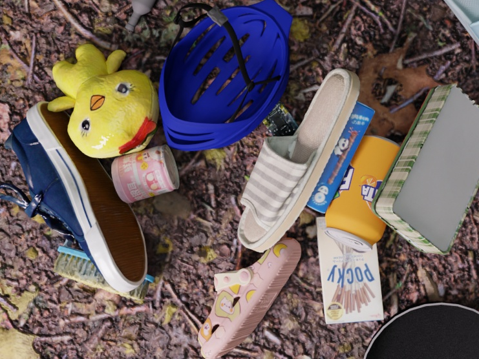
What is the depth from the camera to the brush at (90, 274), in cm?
83.3
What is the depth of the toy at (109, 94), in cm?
81.9
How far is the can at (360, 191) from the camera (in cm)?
79.1
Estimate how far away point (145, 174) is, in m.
0.793
